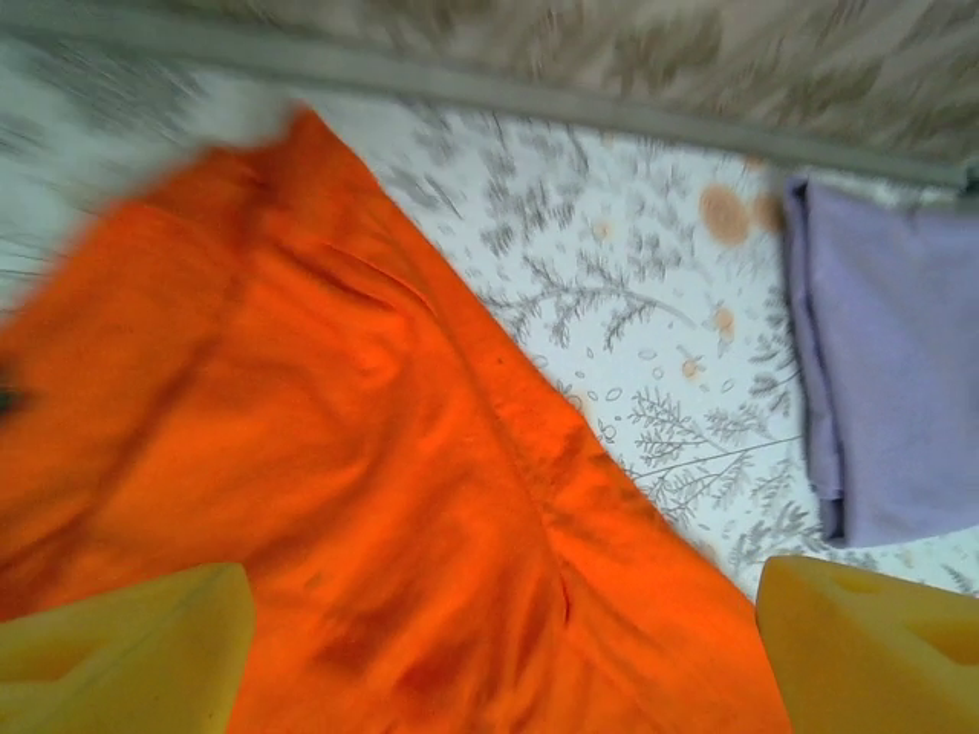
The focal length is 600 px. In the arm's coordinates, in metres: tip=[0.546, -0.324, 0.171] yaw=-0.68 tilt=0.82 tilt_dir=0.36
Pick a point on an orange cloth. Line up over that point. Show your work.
Orange cloth: at (306, 457)
Going straight down, the gripper lands at: (321, 544)
Gap right in the image ≈ -0.007 m
Gap up in the image ≈ 0.032 m
Image right, in the arm's axes = (cos(yaw), sin(yaw)) = (cos(-0.68), sin(-0.68)) = (0.778, -0.629)
Image up, in the arm's axes = (-sin(yaw), cos(yaw)) = (0.629, 0.778)
Move = gap right * image right + gap up * image up = -0.007 * (0.778, -0.629) + 0.032 * (0.629, 0.778) = (0.015, 0.029) m
Target = tip + move = (0.546, -0.324) + (0.015, 0.029) = (0.561, -0.295) m
Length of the move = sqrt(0.015^2 + 0.029^2) = 0.033 m
Lined up to begin with (within 0.02 m)? 0.033 >= 0.02, so no
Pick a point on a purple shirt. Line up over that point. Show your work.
Purple shirt: at (886, 367)
Going straight down, the gripper lands at: (321, 544)
Gap right in the image ≈ 0.335 m
Gap up in the image ≈ 0.093 m
Image right, in the arm's axes = (cos(yaw), sin(yaw)) = (cos(-0.68), sin(-0.68)) = (0.778, -0.629)
Image up, in the arm's axes = (-sin(yaw), cos(yaw)) = (0.629, 0.778)
Move = gap right * image right + gap up * image up = 0.335 * (0.778, -0.629) + 0.093 * (0.629, 0.778) = (0.319, -0.138) m
Target = tip + move = (0.546, -0.324) + (0.319, -0.138) = (0.865, -0.462) m
Length of the move = sqrt(0.319^2 + (-0.138)^2) = 0.348 m
Lined up to begin with (within 0.02 m)? 0.348 >= 0.02, so no
